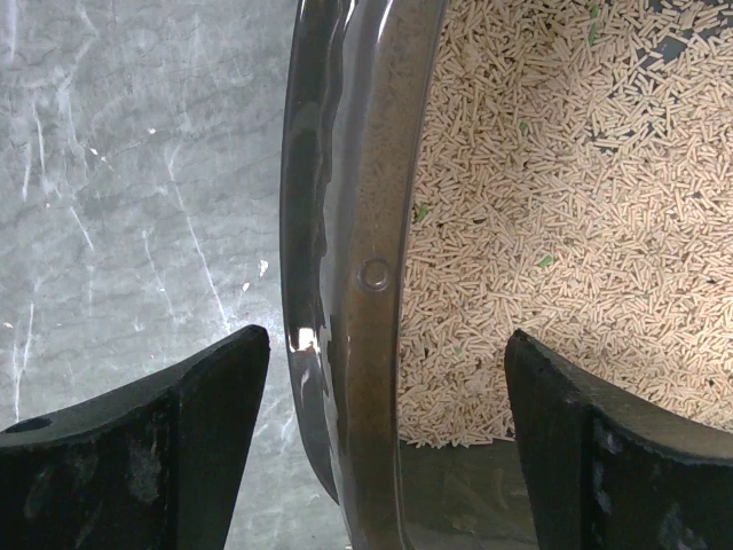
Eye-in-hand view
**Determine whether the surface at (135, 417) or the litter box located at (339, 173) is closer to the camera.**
The surface at (135, 417)

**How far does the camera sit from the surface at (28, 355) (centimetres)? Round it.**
About 25 cm

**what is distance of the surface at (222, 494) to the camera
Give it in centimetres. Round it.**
About 12 cm

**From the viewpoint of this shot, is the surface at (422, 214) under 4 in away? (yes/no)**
No

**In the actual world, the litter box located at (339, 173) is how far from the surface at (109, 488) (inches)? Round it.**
About 3 in

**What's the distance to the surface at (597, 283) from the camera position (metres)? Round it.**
About 0.21 m

